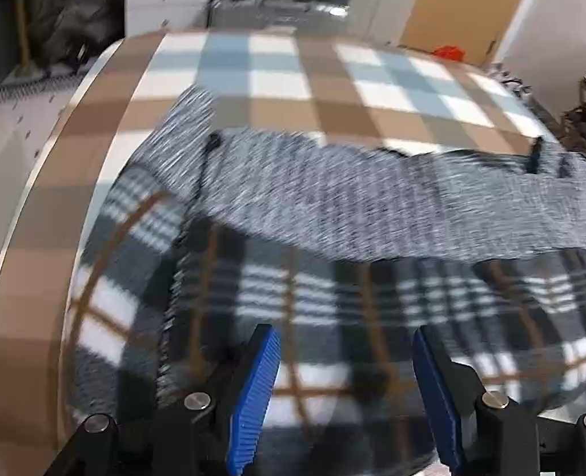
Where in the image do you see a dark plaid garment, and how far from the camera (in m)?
[345, 314], 0.145 m

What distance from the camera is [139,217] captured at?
14.2 centimetres

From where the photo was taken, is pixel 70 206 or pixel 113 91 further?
pixel 113 91

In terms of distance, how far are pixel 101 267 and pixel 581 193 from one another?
0.34 m

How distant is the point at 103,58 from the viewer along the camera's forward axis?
0.36 m

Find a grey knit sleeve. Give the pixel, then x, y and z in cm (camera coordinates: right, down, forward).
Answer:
(402,206), at (6.0, -1.8, 18.8)

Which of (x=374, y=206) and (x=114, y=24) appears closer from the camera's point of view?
(x=374, y=206)

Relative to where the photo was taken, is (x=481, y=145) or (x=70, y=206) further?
(x=481, y=145)

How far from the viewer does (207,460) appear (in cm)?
6.4

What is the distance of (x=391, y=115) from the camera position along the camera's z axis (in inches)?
13.75

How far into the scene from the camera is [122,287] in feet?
0.41

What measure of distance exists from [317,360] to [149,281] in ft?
0.24

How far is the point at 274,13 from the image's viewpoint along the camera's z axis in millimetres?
938

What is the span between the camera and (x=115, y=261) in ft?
0.42

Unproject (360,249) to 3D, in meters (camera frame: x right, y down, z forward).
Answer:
(0.033, 0.005, 0.169)

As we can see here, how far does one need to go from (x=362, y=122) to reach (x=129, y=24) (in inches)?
49.13

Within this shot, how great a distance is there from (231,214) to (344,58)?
1.235 feet

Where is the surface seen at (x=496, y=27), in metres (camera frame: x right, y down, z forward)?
(1.159, -1.303, 1.590)

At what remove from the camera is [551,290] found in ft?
0.53
